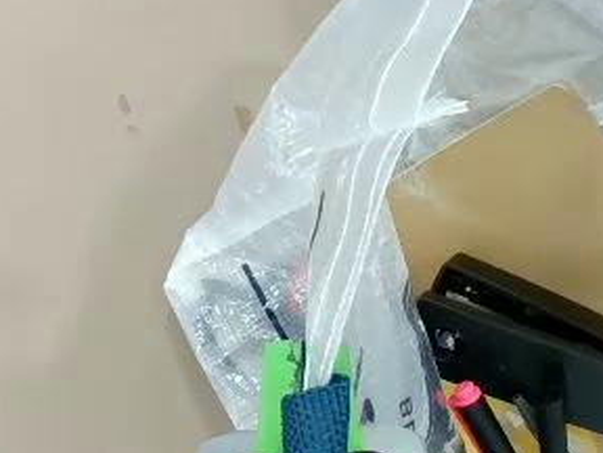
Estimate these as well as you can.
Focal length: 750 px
Query: What's the depth to the point at (x=585, y=311)? Reply in plain English.
Result: I'd say 219 mm.
Query: Give me the range from the camera to the point at (x=82, y=84). Reply in plain English.
Result: Somewhere near 364 mm.
Query: What distance separates the point at (x=1, y=347) from the point at (x=191, y=208)? Reply in plain English.
Result: approx 114 mm
Query: Compute the norm of the vector from the point at (x=137, y=9) to the point at (x=595, y=244). Reply in plain English.
Result: Roughly 264 mm.
Query: Along the viewing direction, how far away is the point at (x=191, y=208)? Reply in plain English.
Result: Estimated at 366 mm.
Query: The point at (x=13, y=233) is it farther from camera than the point at (x=595, y=244)? (yes/no)
Result: yes
